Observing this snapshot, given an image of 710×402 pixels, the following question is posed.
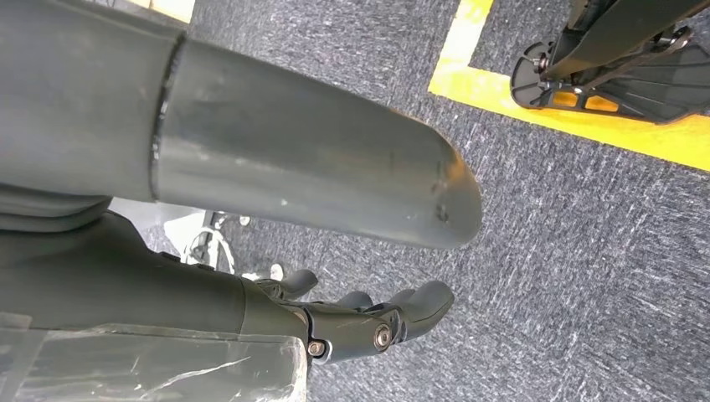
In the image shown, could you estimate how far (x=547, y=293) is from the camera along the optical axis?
62.9cm

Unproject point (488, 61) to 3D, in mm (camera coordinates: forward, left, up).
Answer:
(705, -265, 284)

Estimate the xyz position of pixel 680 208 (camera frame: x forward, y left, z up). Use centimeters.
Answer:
(51.8, -47.4, -0.3)

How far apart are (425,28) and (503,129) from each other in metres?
0.300

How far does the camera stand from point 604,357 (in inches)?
22.56

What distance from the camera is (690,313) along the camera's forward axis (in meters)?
0.510

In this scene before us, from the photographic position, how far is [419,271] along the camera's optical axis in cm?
79.4

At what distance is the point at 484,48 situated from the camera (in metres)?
0.711

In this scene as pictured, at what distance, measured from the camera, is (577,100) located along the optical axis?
0.576 metres

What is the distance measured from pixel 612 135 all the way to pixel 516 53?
228 mm

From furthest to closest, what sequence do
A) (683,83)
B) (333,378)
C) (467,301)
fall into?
(333,378)
(467,301)
(683,83)

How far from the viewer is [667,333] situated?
52.4cm

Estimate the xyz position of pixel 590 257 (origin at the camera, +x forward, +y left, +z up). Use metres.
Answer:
(0.588, -0.390, -0.085)

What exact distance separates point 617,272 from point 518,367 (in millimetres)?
241

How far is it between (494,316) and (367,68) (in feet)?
2.102

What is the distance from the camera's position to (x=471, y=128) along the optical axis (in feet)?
2.375

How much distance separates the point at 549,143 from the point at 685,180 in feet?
0.628

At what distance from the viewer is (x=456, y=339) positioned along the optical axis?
2.424ft

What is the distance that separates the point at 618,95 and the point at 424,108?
0.356m

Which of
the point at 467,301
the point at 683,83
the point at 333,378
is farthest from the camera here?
the point at 333,378

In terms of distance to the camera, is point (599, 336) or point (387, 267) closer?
point (599, 336)

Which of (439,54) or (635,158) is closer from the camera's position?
(635,158)

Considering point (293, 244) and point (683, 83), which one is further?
point (293, 244)
